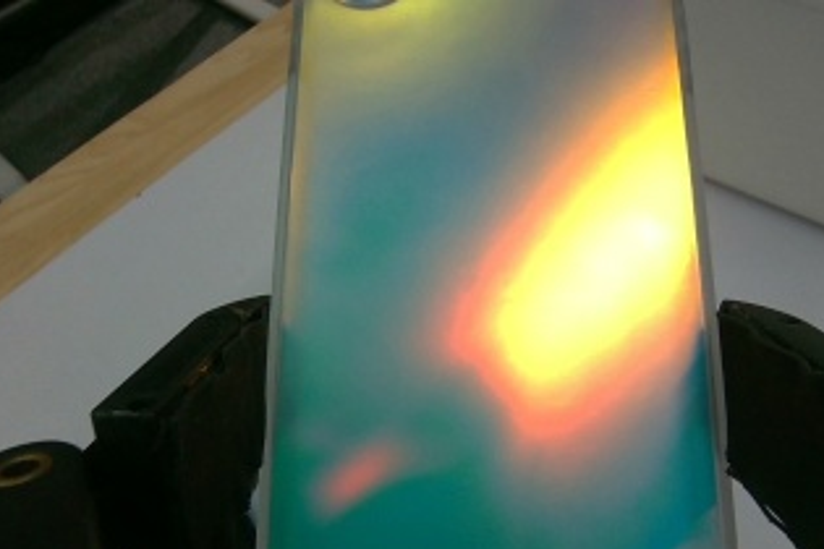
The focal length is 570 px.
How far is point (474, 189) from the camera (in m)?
0.09
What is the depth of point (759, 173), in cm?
23.9
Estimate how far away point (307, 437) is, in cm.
7.8
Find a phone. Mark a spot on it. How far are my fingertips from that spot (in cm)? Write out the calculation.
Where the fingertips would meet: pixel (491, 347), depth ≈ 11.2 cm
Phone: pixel (495, 484), depth ≈ 7.5 cm
Forward = object depth − fingertip depth = 7.5 − 11.2 = -3.7 cm
Right of the fingertips ≈ -0.3 cm
Down from the fingertips ≈ 1.6 cm
Total distance = √(forward² + right² + down²) = √((-3.7)² + (-0.3)² + 1.6²) = 4.0 cm
